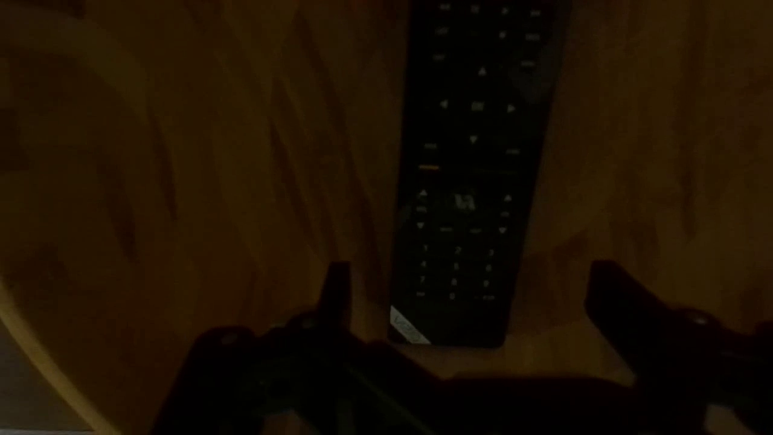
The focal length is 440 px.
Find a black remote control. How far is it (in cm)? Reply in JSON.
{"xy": [468, 180], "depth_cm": 18.3}
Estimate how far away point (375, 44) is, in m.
0.18
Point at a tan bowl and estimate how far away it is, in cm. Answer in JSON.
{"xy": [212, 157], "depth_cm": 17.3}
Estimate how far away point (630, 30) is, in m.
0.17
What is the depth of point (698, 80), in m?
0.17
